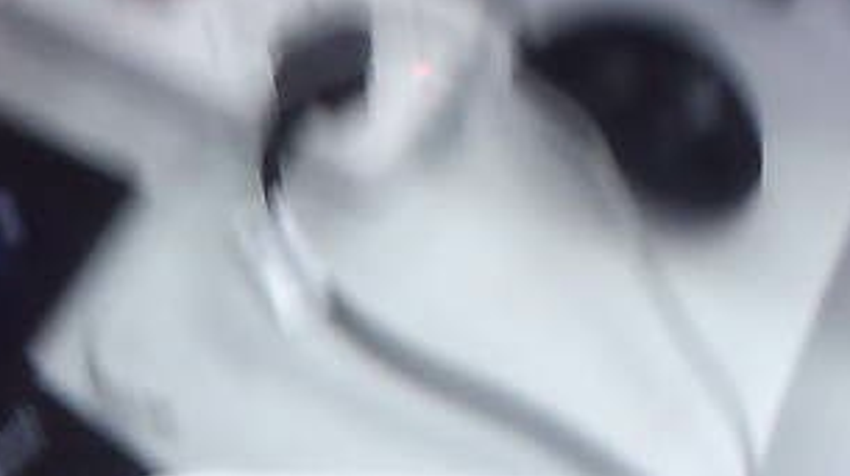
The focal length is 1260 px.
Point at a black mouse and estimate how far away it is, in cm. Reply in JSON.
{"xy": [653, 104], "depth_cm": 46.4}
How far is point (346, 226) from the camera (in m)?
0.462
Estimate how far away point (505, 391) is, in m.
0.432
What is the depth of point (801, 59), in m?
0.540
